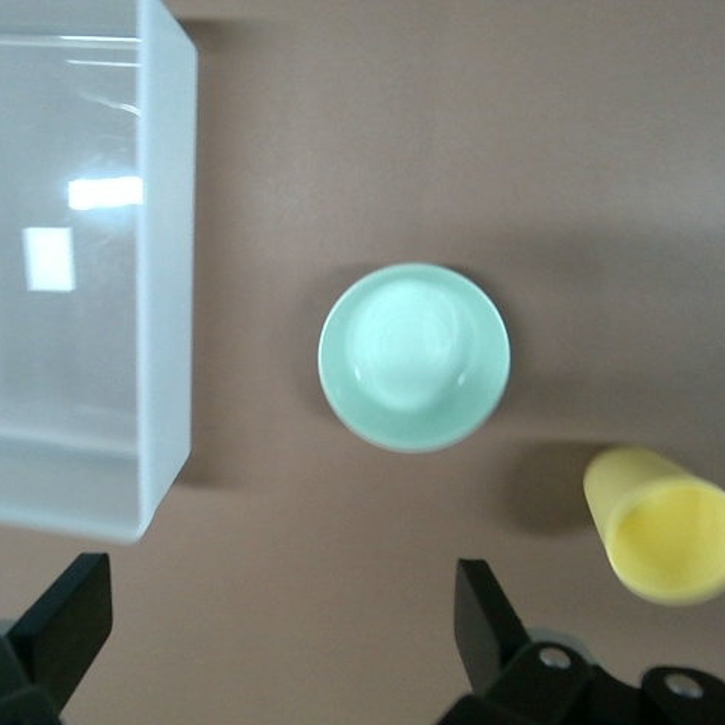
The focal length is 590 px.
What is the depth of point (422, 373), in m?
0.414
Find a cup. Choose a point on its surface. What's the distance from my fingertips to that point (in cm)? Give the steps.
Where the fingertips would meet: pixel (285, 590), depth ≈ 16.4 cm
Cup: pixel (674, 532), depth ≈ 38.6 cm
Forward = object depth − fingertip depth = 38.6 − 16.4 = 22.2 cm
Right of the fingertips ≈ 24.5 cm
Down from the fingertips ≈ 4.7 cm
Straight-line distance = √(forward² + right² + down²) = √(22.2² + 24.5² + 4.7²) = 33.4 cm
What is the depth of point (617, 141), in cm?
36.2
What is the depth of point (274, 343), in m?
0.424
